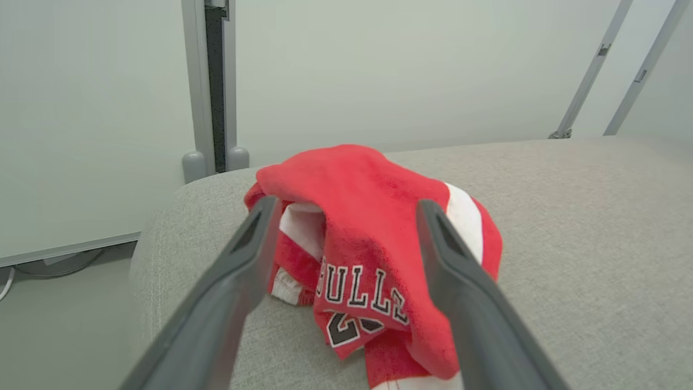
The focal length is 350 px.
How much greater is the camera distance to the pale wall @ (44, 81) than to the seat @ (607, 257), in m? Round it.
About 0.14 meters.
How far does the spot at (540, 127) sit from the seat @ (607, 257), in m? Round it.
~0.87 meters
Let me know the depth of the red jersey @ (367, 221). Answer in m. Round it.
I'd estimate 0.17 meters.
Would you say the spot at (484, 172) lies more than 0.8 meters from where the camera is? Reply YES or NO.
NO.
In this image, is the spot at (2, 184) over 0.3 meters away from the camera? Reply YES or NO.
YES.
I'm wondering how far the spot at (484, 172) is from the spot at (206, 43). Answer in m. Round it.
I'd say 0.45 meters.
what is distance of the spot at (343, 170) to the camera
Answer in m. Round it.
Depth: 0.20 meters.
Estimate the distance from the camera to the spot at (540, 127). Answer in m. Round it.
1.05 meters or so.
